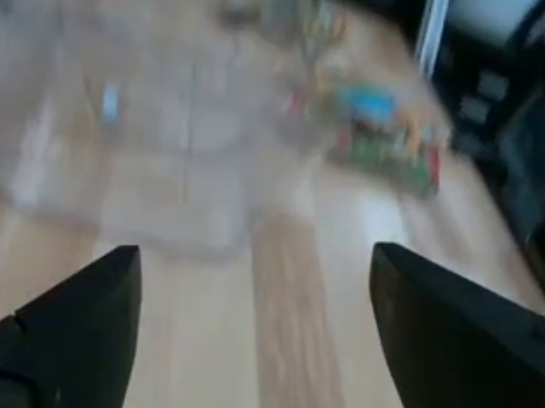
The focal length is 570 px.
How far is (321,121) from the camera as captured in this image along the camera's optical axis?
0.486 meters

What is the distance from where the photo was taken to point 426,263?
99 mm

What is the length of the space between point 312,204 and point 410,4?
1.550 feet

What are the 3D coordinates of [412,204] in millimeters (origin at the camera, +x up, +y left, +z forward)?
(1, -108, 458)

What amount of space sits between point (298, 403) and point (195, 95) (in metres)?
0.246

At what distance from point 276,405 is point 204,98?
0.245 metres

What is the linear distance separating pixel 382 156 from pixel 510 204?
14.9 centimetres

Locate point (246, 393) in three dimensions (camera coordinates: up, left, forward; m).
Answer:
(-0.087, 0.013, 0.266)

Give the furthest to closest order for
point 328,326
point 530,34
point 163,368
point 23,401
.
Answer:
point 530,34, point 328,326, point 163,368, point 23,401

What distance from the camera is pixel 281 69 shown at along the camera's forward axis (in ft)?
1.720

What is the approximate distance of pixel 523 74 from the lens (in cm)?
83.8

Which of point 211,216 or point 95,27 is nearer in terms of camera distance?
point 211,216

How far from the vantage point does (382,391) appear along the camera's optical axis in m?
0.307

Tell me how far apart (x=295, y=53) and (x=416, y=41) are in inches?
9.91

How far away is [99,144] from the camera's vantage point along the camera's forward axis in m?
0.341

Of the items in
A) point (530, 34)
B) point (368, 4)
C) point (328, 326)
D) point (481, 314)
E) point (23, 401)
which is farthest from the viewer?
point (530, 34)

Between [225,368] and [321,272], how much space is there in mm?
102

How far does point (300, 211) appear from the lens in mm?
385

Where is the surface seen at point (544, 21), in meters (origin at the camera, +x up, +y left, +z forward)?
(0.269, -0.396, 0.863)

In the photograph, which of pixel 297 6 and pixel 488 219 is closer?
pixel 488 219

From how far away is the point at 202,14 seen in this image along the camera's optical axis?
0.539m

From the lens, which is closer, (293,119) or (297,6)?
(293,119)

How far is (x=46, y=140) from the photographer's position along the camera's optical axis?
322 millimetres
